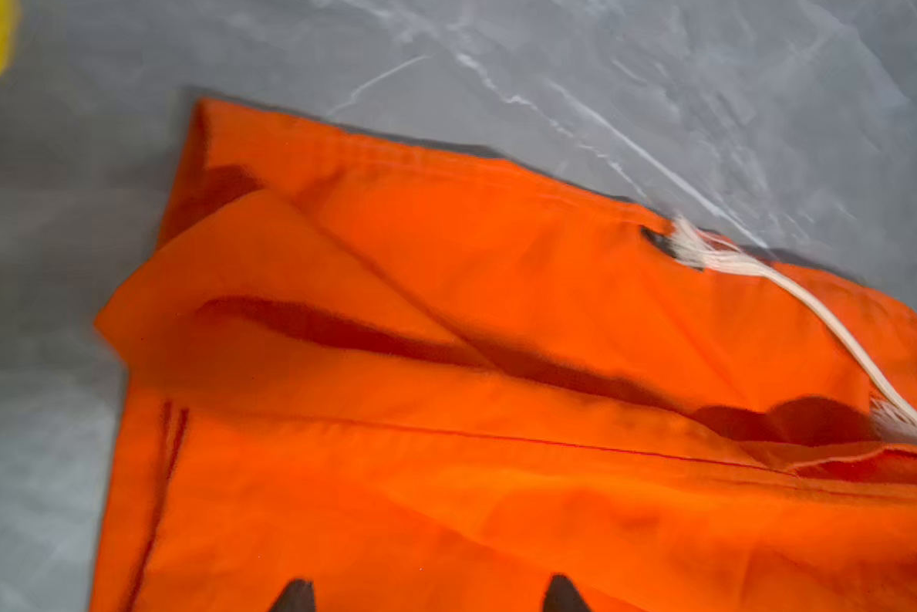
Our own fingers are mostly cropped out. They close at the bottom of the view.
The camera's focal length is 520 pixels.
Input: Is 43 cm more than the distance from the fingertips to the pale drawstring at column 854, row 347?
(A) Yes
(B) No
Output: A
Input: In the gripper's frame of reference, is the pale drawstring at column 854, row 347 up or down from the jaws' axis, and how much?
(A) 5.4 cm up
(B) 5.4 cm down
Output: B
